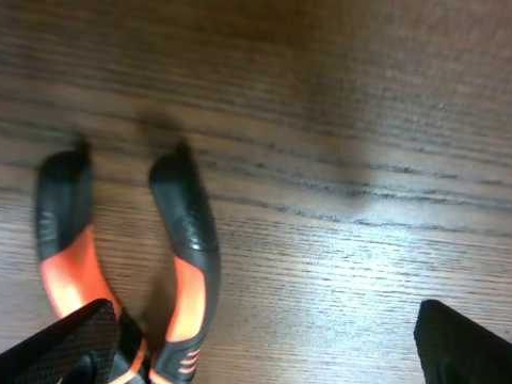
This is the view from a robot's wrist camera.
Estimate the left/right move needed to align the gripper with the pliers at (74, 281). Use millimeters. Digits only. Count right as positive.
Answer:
-58
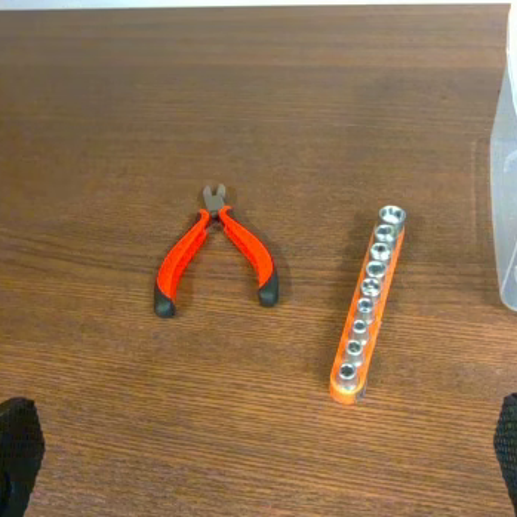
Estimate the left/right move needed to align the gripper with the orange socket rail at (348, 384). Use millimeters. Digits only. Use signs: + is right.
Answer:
37
